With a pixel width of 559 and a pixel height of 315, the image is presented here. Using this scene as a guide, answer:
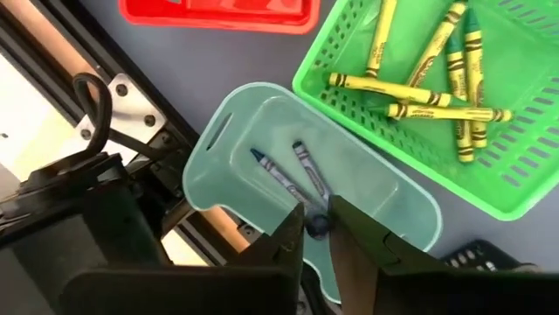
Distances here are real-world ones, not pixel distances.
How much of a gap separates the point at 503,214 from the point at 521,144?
0.05m

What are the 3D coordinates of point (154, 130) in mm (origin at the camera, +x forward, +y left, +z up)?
(222, 101, 23)

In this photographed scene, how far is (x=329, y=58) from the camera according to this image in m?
0.19

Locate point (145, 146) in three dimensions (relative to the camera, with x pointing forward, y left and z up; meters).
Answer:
(0.194, 0.094, 0.009)

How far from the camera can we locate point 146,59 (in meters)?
0.23

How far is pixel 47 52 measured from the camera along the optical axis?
235 mm

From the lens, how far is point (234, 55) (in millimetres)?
216

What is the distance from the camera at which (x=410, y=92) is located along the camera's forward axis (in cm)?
18.3

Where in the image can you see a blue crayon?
(316, 224)

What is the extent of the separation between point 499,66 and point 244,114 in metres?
0.18

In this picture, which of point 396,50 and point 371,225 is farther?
point 396,50

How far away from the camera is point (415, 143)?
0.19 meters

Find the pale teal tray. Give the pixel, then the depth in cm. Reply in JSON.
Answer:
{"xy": [263, 131], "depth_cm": 23.0}

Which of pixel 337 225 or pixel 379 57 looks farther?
pixel 379 57

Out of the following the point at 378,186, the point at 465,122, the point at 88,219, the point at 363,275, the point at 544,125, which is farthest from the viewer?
the point at 378,186

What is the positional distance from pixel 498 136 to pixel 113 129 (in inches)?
10.45

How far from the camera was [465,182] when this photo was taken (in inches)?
6.92

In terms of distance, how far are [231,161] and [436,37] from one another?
172 mm

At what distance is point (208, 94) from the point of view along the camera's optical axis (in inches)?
9.06
